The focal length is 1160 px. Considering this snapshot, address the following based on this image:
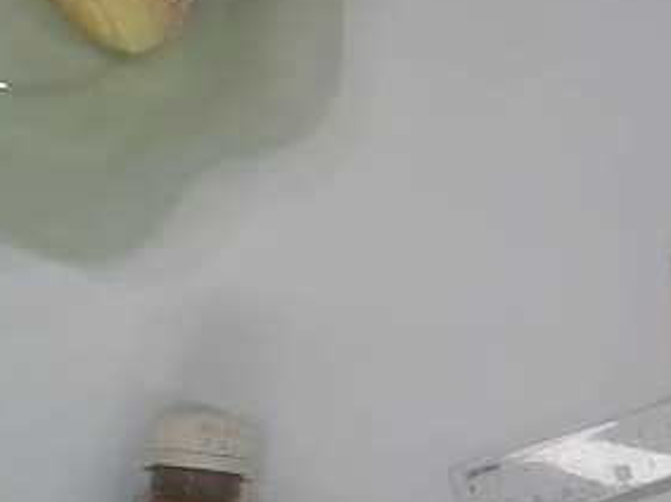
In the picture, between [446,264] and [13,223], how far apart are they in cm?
14.5

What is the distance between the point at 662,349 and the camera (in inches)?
15.93

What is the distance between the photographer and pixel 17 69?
15.28 inches

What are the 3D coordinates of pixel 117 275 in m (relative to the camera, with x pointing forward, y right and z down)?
(0.388, -0.073, 0.008)

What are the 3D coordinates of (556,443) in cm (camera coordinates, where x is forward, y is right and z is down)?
(39.5, 7.5, 6.6)

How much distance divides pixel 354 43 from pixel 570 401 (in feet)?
0.47

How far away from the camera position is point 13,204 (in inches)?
14.71

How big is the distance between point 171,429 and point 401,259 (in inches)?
3.99

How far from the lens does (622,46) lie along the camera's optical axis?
416 millimetres

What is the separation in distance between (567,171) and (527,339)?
0.06 m

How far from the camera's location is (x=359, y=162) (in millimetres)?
401

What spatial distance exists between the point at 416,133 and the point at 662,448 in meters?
0.14

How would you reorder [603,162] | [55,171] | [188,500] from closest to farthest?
1. [188,500]
2. [55,171]
3. [603,162]

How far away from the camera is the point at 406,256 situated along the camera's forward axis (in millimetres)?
399

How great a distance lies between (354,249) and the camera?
397 mm

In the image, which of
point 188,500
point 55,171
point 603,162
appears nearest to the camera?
point 188,500

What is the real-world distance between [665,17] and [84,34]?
20.1 centimetres

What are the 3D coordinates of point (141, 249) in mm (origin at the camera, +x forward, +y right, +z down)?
(389, -65, 0)

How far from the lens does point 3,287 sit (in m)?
0.38

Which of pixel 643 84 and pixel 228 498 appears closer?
pixel 228 498

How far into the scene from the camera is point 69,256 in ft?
1.27

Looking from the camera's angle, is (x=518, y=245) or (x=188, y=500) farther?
(x=518, y=245)

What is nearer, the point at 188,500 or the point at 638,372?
the point at 188,500
